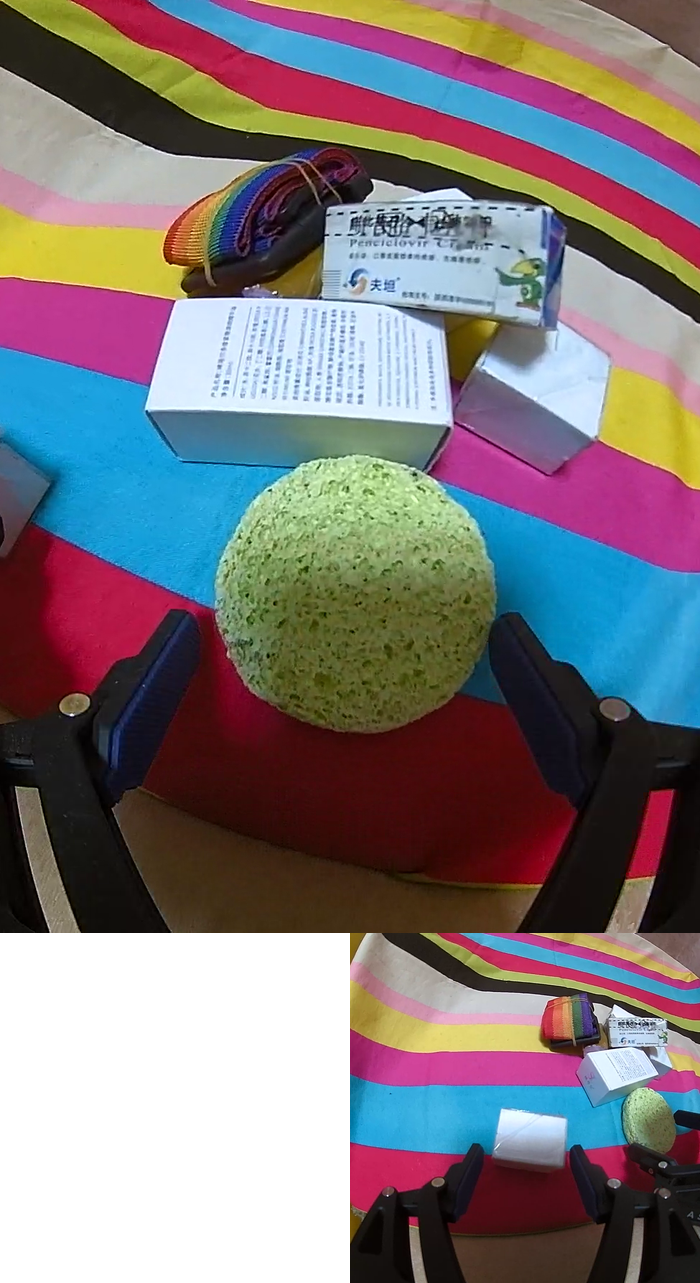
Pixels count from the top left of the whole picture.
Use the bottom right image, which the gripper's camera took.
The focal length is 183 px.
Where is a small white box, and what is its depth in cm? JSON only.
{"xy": [530, 1142], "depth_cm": 10.9}
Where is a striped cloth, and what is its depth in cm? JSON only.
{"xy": [420, 1099], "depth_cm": 15.1}
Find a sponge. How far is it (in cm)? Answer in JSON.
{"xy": [647, 1124], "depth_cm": 15.6}
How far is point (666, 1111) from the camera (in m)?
0.167
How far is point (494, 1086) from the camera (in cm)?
16.8
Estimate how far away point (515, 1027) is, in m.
0.206
